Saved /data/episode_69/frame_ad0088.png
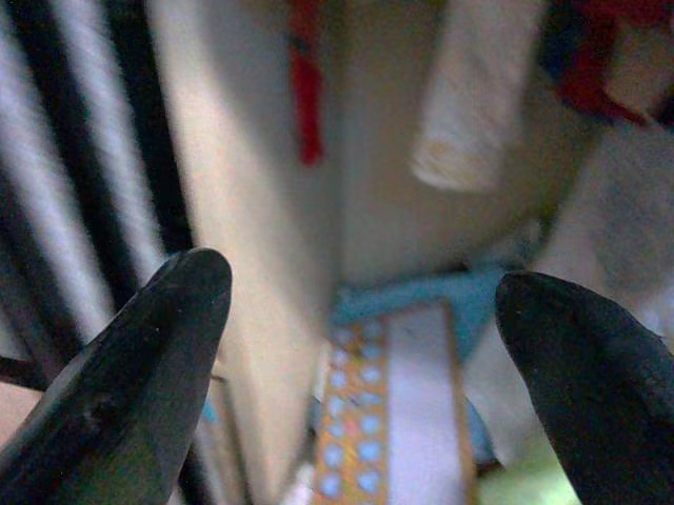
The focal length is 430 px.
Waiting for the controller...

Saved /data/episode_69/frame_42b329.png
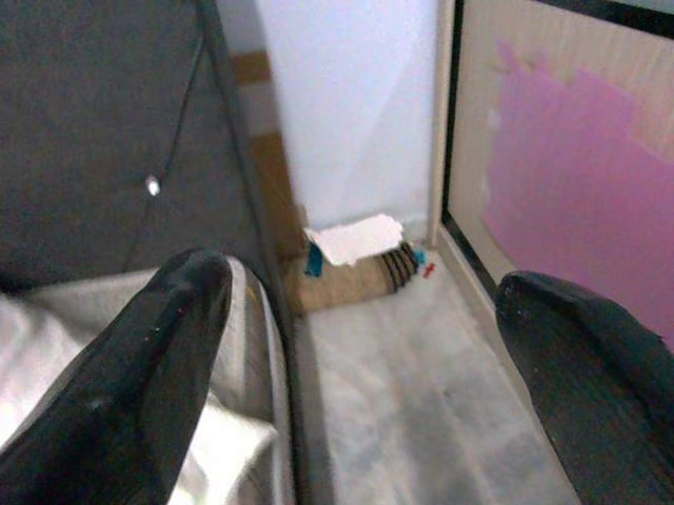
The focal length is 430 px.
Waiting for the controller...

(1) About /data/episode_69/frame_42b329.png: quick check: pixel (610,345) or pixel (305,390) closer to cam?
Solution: Pixel (610,345) is the nearer one.
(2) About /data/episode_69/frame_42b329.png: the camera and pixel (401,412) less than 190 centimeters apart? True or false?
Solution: True
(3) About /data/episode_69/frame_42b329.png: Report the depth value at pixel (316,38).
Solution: Its depth is about 91.5 centimeters.
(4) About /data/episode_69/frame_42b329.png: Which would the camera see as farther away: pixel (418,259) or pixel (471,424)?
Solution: Looks like pixel (418,259).
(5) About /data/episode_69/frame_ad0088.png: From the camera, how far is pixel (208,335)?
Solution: The camera is 8.7 centimeters from pixel (208,335).
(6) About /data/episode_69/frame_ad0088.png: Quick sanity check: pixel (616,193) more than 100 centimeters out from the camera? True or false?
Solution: False
